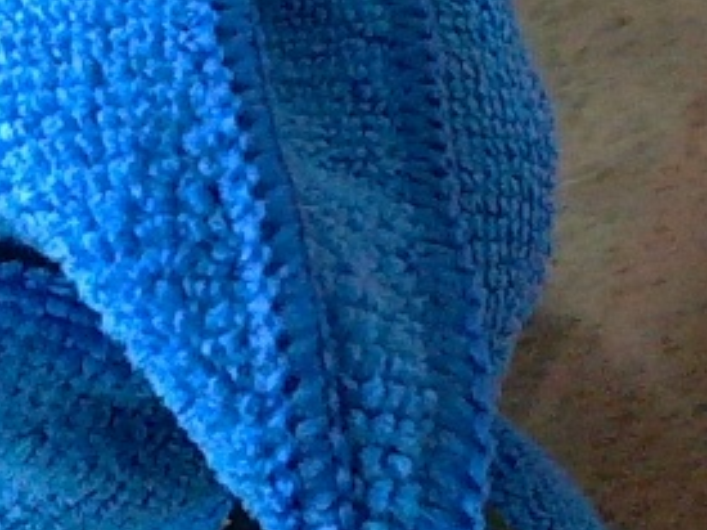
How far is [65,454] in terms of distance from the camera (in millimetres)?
80

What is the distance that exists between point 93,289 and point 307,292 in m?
0.015

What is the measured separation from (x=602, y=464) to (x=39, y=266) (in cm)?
14.3

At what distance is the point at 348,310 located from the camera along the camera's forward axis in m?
0.074

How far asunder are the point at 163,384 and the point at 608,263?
14.6cm

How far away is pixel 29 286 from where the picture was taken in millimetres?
75

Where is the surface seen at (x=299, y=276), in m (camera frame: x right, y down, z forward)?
(-0.004, 0.001, 0.071)

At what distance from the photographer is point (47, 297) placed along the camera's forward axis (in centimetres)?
7.6

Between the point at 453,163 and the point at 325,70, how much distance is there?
15 millimetres

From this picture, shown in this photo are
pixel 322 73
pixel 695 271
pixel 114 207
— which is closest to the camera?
pixel 114 207

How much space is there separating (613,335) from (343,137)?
12.1cm

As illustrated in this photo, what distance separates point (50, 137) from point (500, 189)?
1.96 inches

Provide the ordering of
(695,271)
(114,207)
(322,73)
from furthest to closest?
1. (695,271)
2. (322,73)
3. (114,207)

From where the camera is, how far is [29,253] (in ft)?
0.249

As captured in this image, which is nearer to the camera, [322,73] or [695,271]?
[322,73]

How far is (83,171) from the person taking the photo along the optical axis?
0.224ft

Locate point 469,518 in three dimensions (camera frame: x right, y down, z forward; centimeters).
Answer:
(0.8, 1.8, 7.5)

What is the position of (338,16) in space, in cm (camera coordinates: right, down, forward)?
(-0.2, -2.5, 10.3)

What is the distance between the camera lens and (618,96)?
20.9cm

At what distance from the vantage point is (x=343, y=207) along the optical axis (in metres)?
0.082

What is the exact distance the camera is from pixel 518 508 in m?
0.097

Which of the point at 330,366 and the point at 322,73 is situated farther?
the point at 322,73
